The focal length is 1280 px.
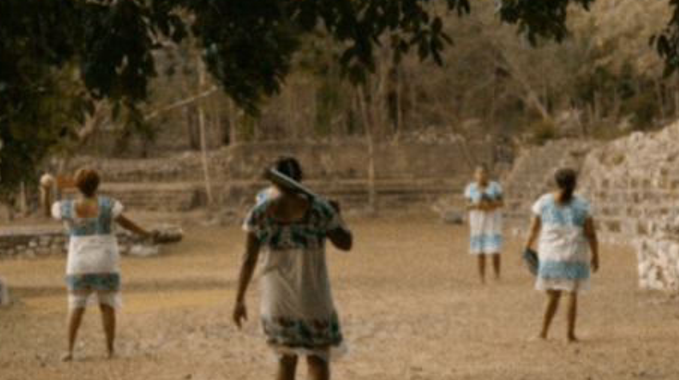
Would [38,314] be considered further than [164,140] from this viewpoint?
No

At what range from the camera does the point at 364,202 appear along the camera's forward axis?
4622 centimetres

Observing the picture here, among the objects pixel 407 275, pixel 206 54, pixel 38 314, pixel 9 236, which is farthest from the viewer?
pixel 9 236

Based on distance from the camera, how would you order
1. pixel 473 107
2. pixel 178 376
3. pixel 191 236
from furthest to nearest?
pixel 473 107 > pixel 191 236 > pixel 178 376

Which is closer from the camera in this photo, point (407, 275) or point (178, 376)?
point (178, 376)

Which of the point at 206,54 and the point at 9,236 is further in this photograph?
the point at 9,236

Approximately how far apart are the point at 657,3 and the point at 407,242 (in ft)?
28.3

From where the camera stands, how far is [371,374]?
11.1 m

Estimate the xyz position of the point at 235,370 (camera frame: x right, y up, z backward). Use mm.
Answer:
(-933, -1609, -11337)

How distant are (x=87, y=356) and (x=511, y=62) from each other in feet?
123

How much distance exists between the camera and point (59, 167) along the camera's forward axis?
31662mm

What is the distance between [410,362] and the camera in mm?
11728

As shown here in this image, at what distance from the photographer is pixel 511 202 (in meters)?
41.9

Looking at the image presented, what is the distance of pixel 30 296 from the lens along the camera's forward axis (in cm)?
2018

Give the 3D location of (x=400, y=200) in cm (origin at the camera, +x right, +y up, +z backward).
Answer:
(221, -39, -4659)

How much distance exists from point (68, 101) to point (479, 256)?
43.0 feet

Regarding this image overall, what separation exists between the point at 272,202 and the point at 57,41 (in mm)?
2116

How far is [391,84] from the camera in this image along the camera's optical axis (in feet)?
178

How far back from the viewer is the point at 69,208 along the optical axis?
1159 cm

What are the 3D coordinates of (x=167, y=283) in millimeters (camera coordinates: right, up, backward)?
(-2998, -1623, -22186)

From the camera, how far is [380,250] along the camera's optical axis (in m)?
29.5

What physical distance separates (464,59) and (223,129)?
11.0 metres

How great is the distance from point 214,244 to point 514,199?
12499 millimetres
